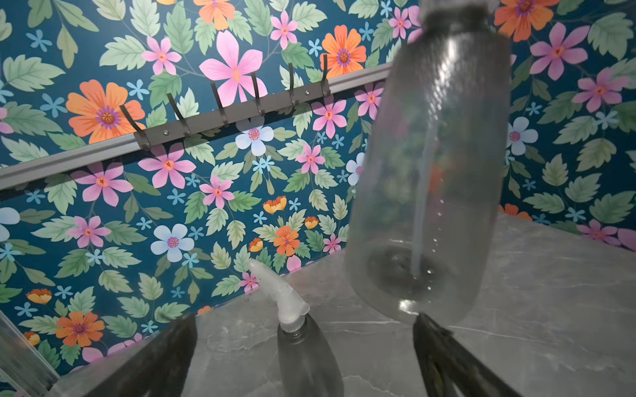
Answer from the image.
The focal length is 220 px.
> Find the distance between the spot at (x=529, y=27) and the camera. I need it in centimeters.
Estimated at 48.3 cm.
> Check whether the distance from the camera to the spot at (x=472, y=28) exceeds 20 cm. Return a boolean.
false
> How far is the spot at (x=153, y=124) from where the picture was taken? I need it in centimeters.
Somewhere near 44.1 cm.
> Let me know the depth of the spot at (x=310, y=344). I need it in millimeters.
It's roughly 273 mm from the lens.
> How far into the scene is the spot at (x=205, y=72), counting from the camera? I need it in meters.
It's roughly 0.440 m from the lens.
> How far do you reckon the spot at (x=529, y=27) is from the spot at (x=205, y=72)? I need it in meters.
Roughly 0.697 m.
